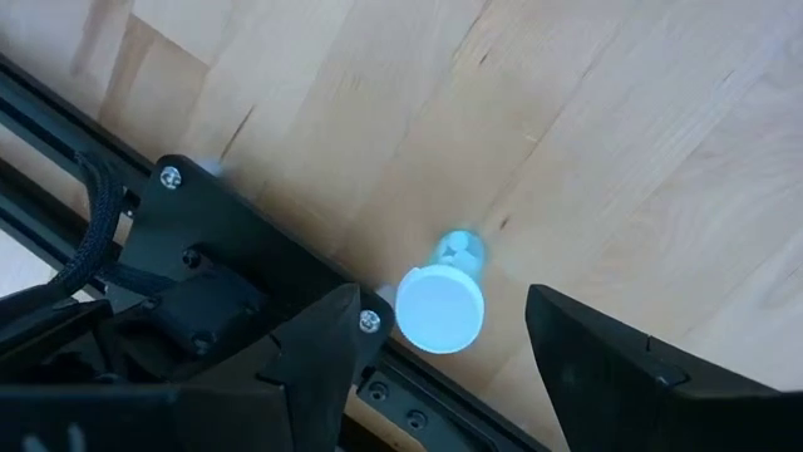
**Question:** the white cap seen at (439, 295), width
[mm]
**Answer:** 27 mm

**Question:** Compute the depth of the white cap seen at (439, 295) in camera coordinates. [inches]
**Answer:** 4.8 in

